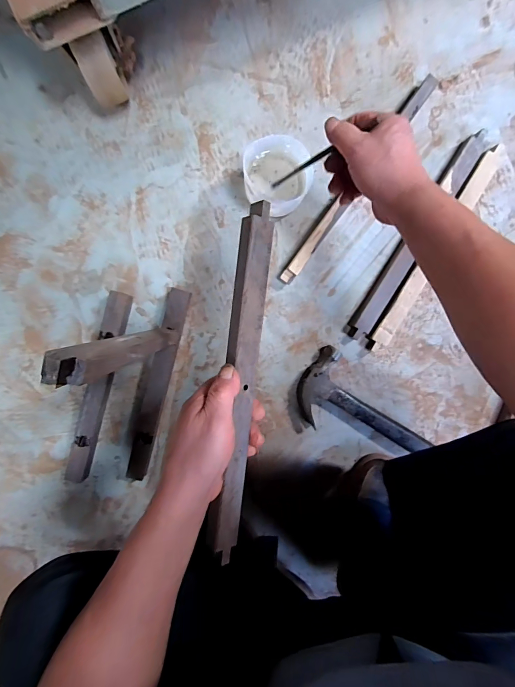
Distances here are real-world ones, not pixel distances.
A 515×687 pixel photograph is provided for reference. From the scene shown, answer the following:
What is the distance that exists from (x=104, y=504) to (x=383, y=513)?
1.567ft

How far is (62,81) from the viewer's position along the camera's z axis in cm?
56.7

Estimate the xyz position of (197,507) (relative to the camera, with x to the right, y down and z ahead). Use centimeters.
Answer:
(-5.1, 14.2, 30.5)

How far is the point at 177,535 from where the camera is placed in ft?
0.966

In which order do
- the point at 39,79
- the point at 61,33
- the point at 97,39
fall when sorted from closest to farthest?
the point at 61,33, the point at 97,39, the point at 39,79

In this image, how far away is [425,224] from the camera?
33.2cm

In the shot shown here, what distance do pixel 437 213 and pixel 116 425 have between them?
0.560m

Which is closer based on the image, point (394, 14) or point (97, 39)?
point (97, 39)

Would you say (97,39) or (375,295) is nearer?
(97,39)

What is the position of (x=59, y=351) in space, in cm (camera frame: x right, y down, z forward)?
(-13.8, 0.6, 25.2)

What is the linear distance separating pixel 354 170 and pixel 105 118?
420mm

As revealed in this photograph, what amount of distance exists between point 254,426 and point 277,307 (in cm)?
27.2

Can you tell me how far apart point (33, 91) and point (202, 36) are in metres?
0.269

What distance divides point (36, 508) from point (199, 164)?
0.641 m

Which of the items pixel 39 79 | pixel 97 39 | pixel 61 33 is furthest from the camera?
pixel 39 79

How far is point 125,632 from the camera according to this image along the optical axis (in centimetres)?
27.4

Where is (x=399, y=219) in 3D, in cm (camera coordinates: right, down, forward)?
(13.6, -11.7, 35.6)

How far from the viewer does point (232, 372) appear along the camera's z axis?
1.122 feet

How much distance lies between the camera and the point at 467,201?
59.1 centimetres

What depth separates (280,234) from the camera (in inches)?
23.53

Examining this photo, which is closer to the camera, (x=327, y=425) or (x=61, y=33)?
(x=61, y=33)

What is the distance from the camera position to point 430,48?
57.9 centimetres

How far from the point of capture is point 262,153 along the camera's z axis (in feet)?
1.755
